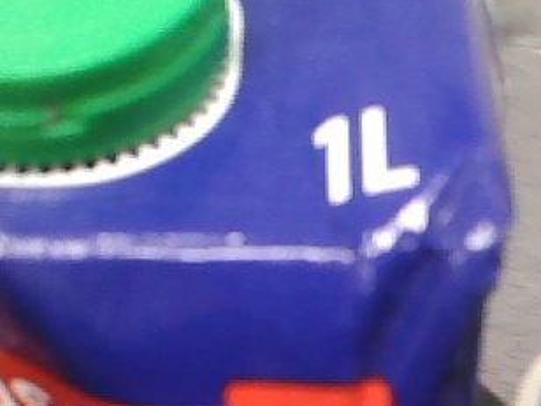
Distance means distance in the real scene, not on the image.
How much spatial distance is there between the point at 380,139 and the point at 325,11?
1.4cm

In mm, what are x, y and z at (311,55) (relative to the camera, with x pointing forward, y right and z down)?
(67, 3, -11)

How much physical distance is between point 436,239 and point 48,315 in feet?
0.090

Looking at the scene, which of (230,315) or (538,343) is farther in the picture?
(538,343)

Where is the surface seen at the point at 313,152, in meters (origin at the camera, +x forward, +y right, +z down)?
(0.062, 0.003, -0.004)

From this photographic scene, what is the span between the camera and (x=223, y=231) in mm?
58

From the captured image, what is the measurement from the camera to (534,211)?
444mm

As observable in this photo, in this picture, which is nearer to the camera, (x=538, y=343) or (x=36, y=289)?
(x=36, y=289)

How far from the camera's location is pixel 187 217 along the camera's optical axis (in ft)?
0.193

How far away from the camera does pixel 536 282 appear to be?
15.63 inches

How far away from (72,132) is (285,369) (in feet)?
0.073

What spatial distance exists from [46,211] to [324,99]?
0.86 inches

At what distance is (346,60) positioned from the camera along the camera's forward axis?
0.219 feet

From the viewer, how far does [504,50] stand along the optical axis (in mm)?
616

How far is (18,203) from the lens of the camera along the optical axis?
2.38 inches

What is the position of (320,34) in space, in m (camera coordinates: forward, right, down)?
(0.069, 0.004, -0.013)

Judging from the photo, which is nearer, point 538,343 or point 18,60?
point 18,60

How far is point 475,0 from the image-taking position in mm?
72

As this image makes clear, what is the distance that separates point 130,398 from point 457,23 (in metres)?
0.038

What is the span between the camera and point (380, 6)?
70mm
